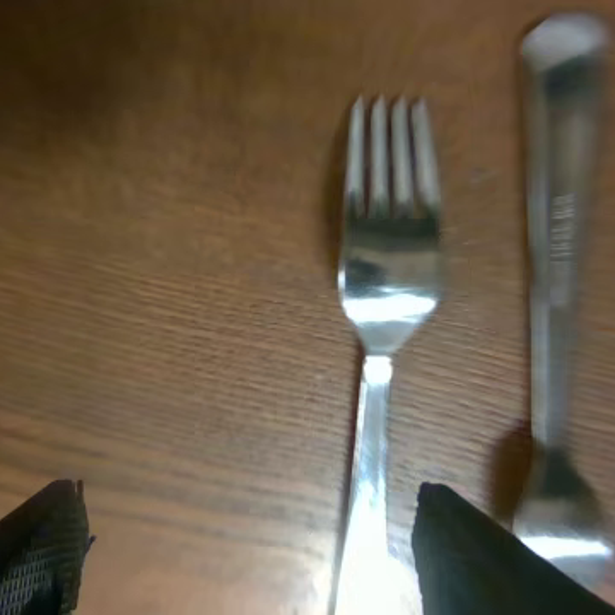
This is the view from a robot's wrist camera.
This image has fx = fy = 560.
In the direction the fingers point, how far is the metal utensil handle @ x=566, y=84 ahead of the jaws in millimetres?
89
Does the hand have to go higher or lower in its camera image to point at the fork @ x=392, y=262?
up
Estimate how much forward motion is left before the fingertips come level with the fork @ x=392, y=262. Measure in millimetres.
70
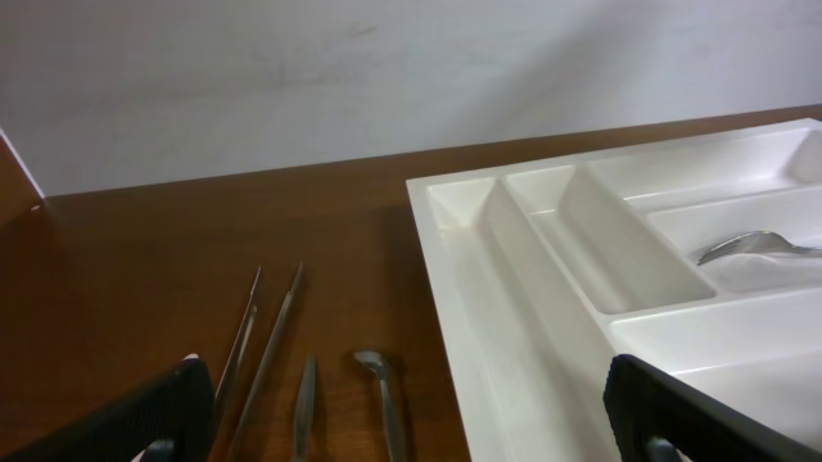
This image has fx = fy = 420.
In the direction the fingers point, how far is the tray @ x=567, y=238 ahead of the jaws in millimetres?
288
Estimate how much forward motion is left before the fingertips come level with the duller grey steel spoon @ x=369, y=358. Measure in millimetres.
159
